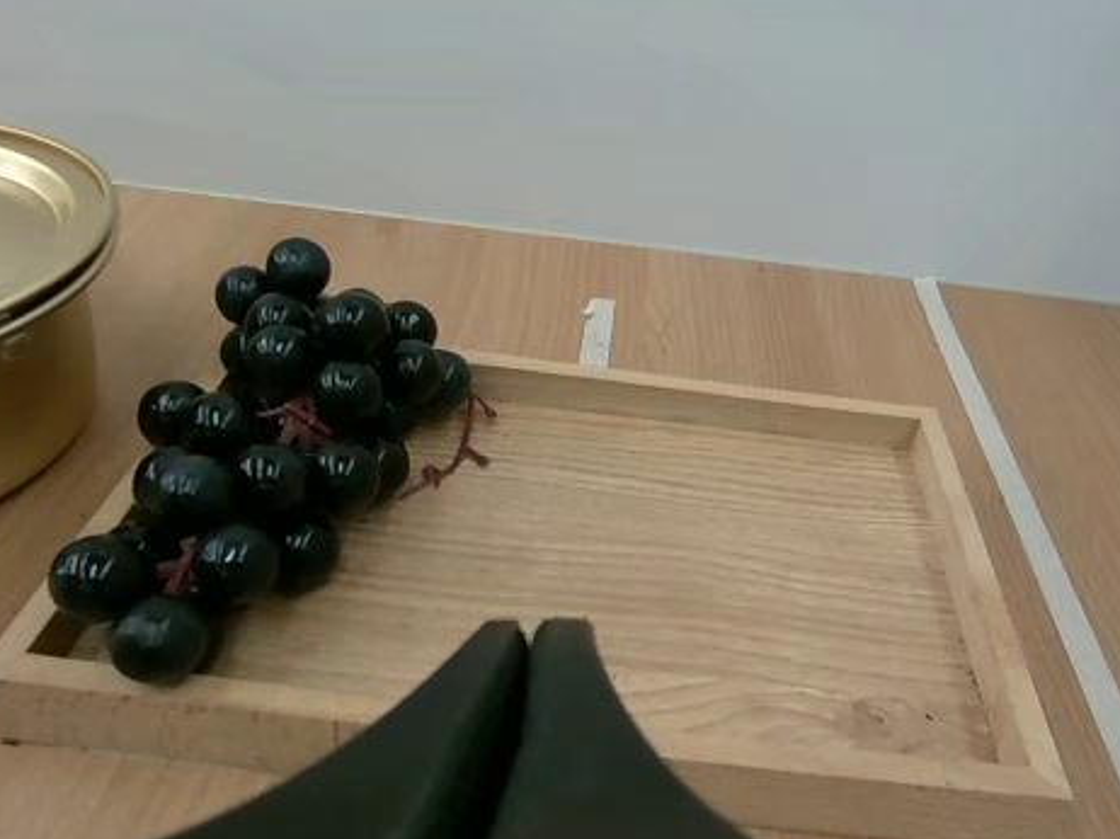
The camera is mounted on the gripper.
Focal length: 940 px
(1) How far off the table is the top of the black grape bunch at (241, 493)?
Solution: Roughly 2.4 inches.
